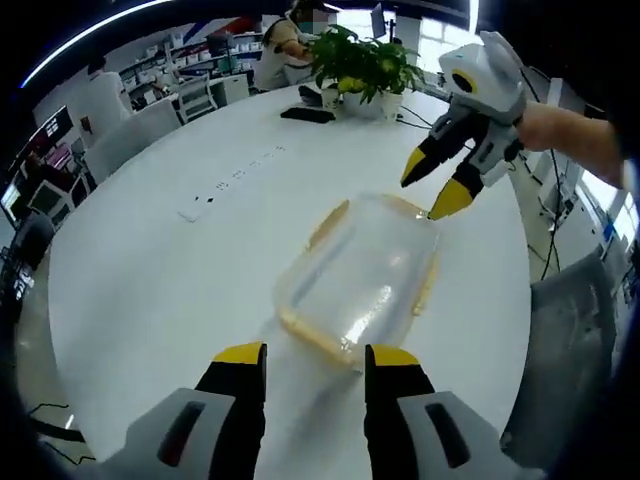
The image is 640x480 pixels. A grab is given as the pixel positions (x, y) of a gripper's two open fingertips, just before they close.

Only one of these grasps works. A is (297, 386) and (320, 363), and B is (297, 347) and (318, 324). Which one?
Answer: B

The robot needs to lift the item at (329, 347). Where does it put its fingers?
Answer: [[301, 352], [321, 325]]

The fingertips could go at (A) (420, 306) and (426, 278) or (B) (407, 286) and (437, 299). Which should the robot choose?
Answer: B

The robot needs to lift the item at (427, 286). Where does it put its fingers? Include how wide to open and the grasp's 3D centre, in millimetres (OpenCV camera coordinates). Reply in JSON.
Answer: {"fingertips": [[412, 286], [433, 298]], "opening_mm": 33, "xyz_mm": [131, 55, 234]}

